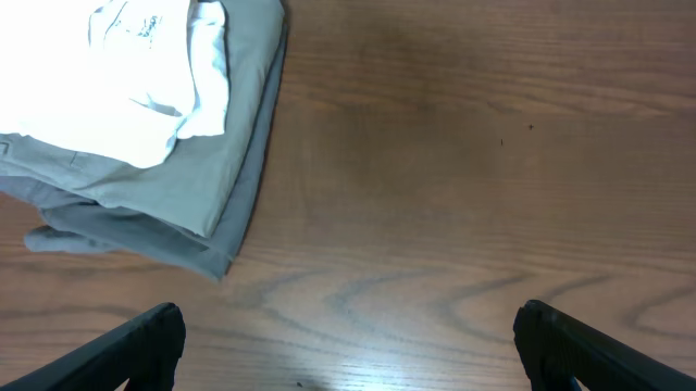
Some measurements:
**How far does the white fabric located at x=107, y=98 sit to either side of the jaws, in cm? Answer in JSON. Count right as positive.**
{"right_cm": -21.9}

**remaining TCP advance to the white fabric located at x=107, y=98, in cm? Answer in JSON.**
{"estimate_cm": 25.1}

